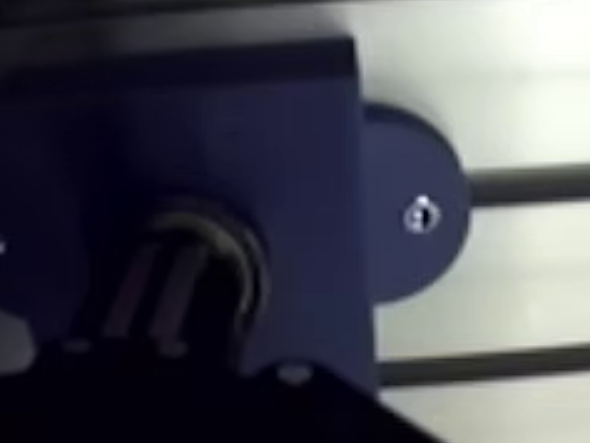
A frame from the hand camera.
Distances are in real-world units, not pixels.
- What's the straight distance from pixel (1, 58) over to pixel (561, 377)?
- 15.6 centimeters
- What's the straight distance from pixel (387, 187) over to pixel (31, 299)?
- 7.9 centimeters
- What's the straight distance from pixel (153, 36) over to pixel (509, 202)?
- 8.7 centimeters
- Which is at less depth: pixel (561, 377) or pixel (31, 299)?
- Pixel (31, 299)
- Given 8 centimeters, is pixel (387, 187) nearer the camera than that? Write 1 for yes and 0 for no.
- 0
- Between pixel (1, 58) and pixel (533, 424), which is further from where the shot was taken?
- Pixel (533, 424)
- Tell me how far into the scene pixel (153, 36) sits, measured from the camera.
- 19.5 centimeters
- What's the distance from my viewpoint to pixel (509, 202)?
- 21.3 centimeters
